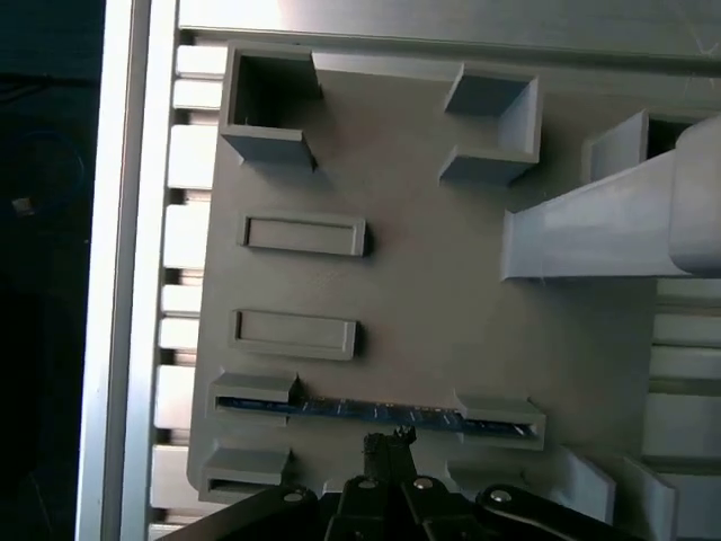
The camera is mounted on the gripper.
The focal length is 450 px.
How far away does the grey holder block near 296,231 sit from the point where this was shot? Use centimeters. Roughly 20.3 centimeters from the viewpoint.
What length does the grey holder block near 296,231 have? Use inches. close to 2.2 inches
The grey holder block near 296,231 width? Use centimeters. Probably around 1.7 centimeters.
